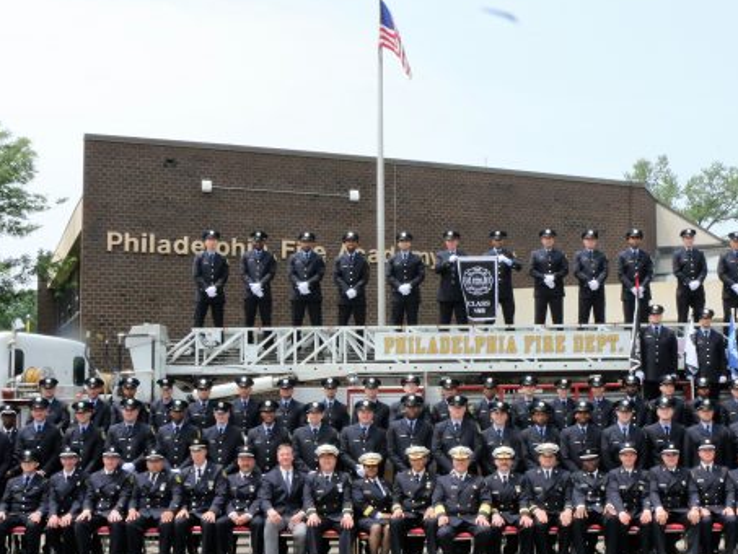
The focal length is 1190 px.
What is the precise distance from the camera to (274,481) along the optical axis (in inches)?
513

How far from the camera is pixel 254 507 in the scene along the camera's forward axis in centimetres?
1281

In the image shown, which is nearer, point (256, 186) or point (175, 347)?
point (175, 347)

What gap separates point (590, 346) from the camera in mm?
15762

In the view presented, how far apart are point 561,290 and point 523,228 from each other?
12336 mm

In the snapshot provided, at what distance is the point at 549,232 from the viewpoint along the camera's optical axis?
57.6 feet

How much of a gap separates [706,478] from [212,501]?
17.7 ft

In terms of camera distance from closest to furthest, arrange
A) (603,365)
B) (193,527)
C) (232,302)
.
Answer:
(193,527) → (603,365) → (232,302)

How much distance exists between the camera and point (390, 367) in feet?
51.1

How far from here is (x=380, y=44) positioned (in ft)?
73.3

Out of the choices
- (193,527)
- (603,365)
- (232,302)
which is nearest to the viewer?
(193,527)

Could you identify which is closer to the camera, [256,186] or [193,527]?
[193,527]

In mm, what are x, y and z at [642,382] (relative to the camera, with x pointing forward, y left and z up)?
(15447, -3594, -1381)

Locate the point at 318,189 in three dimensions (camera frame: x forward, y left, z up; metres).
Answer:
(27.43, 1.16, 2.00)

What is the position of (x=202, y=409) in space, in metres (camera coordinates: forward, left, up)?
(14.68, 2.03, -1.63)

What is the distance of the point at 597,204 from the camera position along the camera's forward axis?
3103cm

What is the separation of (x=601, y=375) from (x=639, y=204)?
54.5 ft

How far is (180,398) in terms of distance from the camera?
15153 millimetres

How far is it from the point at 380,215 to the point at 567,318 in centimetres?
856

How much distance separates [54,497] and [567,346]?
266 inches

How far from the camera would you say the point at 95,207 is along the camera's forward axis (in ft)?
83.4

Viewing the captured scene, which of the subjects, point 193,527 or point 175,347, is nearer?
point 193,527

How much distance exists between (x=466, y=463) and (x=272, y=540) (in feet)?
7.35
